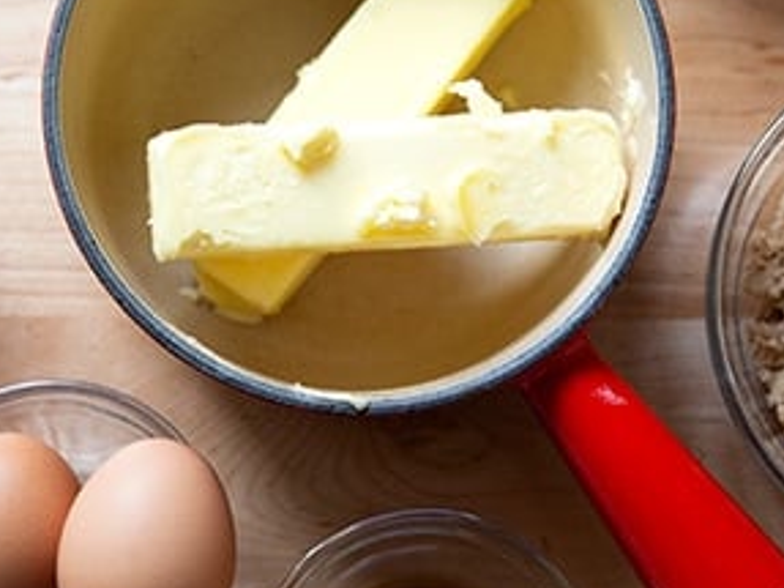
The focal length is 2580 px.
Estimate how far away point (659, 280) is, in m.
0.676
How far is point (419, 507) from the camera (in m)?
0.668
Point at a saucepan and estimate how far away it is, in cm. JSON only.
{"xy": [405, 313], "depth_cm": 67.0}
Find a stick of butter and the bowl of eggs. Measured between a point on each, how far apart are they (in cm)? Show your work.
Stick of butter: at (383, 181), depth: about 62.5 cm
Bowl of eggs: at (53, 559), depth: about 63.5 cm
Offset across the image: about 12.3 cm
Depth offset = 63.5 - 62.5 = 1.0 cm
Distance = sqrt(offset across the image^2 + depth offset^2) = sqrt(12.3^2 + 1.0^2) = 12.3 cm
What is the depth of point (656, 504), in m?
0.608
